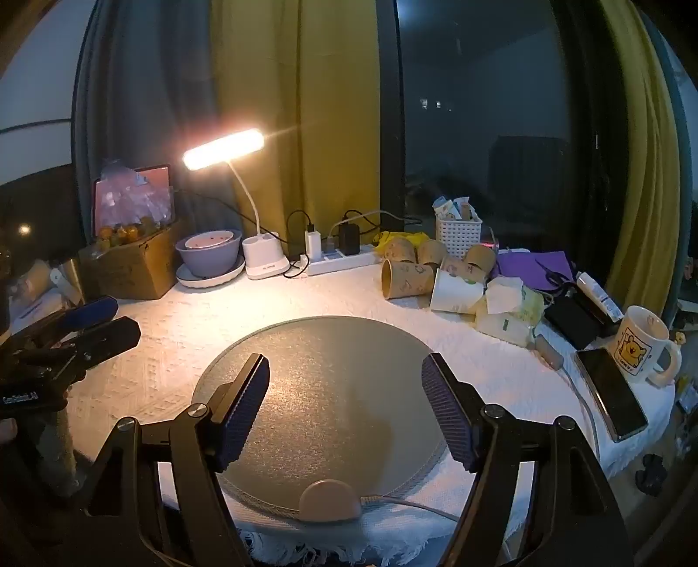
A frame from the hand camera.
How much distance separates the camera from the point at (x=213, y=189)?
57.8 centimetres.
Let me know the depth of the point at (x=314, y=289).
53.0 centimetres.
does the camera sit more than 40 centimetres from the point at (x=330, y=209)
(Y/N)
Y.
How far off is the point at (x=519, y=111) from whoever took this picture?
61.1 centimetres.
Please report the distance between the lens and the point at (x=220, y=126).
47.2 centimetres.
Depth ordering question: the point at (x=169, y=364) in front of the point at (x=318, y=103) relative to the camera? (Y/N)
Y.
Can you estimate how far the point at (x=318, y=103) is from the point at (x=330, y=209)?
25.2 centimetres.
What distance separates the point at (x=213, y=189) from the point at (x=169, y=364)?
44.3 centimetres.
